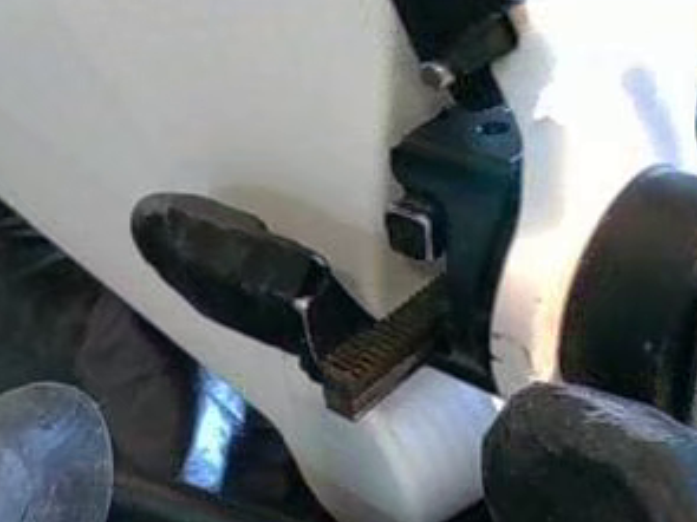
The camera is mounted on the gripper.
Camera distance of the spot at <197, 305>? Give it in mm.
Roughly 252 millimetres
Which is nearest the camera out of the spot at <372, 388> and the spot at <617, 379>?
The spot at <617, 379>
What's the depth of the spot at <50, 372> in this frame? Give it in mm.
Roughly 341 millimetres
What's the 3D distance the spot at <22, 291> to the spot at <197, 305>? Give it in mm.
Roughly 160 millimetres
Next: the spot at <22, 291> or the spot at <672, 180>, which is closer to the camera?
The spot at <672, 180>
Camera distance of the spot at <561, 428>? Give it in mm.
Roughly 91 millimetres
